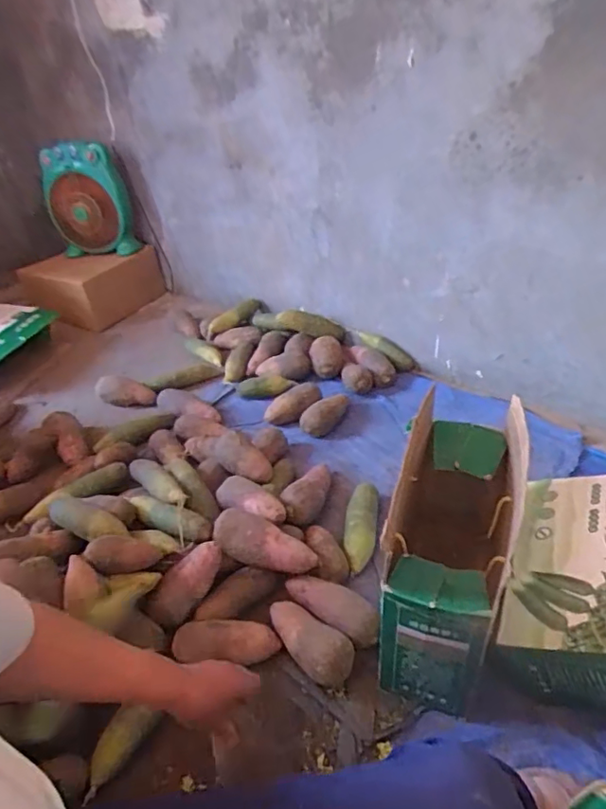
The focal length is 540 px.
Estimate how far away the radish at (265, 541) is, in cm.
96.6
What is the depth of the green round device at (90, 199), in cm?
149.4
